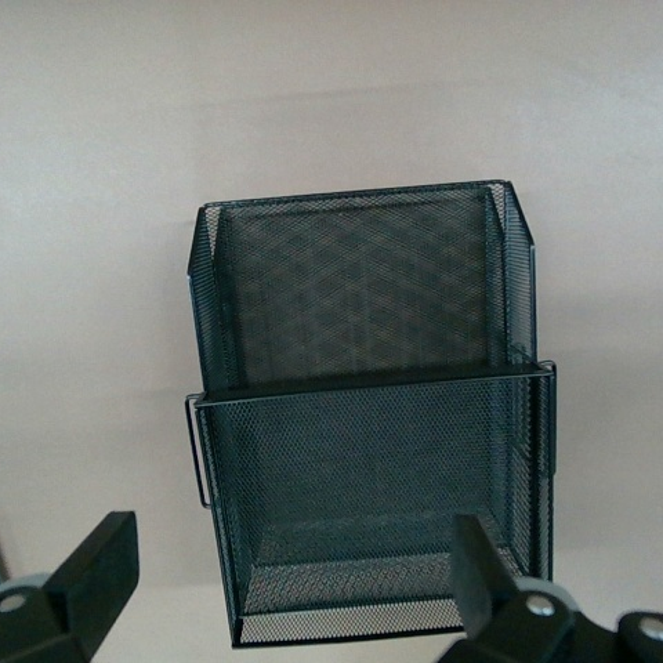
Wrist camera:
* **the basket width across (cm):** 25
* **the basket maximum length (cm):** 37
